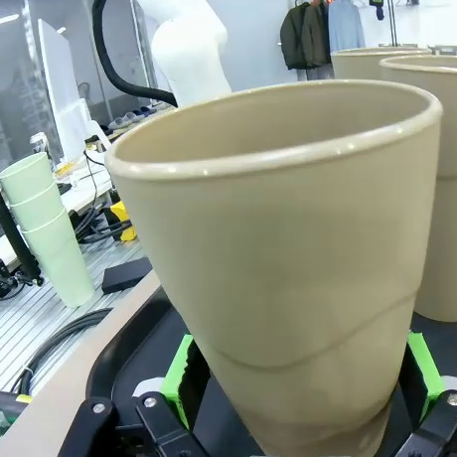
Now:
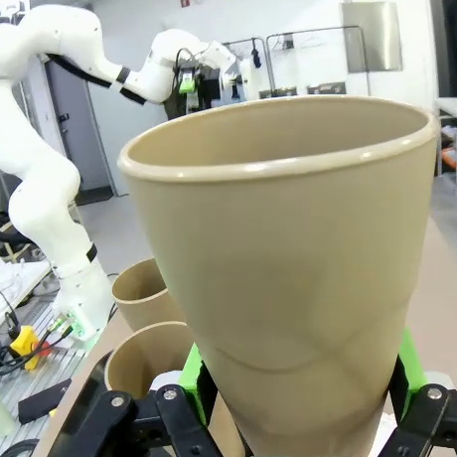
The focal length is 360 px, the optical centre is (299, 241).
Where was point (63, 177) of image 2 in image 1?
[217, 29]
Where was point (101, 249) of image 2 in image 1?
hidden
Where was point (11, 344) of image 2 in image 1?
[111, 206]
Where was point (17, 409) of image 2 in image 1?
[102, 277]
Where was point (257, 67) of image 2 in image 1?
[380, 19]
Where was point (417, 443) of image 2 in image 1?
on the gripper
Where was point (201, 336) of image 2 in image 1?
on the gripper
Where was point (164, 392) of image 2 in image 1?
on the gripper
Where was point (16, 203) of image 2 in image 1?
[165, 34]
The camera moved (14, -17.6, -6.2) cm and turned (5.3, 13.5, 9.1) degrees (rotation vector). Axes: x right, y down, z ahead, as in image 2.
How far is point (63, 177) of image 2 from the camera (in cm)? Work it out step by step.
Same point in image 1: (217, 29)
Lens distortion: too large to triangulate
Estimated depth: about 62.6 cm
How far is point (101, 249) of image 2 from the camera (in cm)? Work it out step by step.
Same point in image 1: hidden, so can't triangulate
Estimated depth: about 277.1 cm
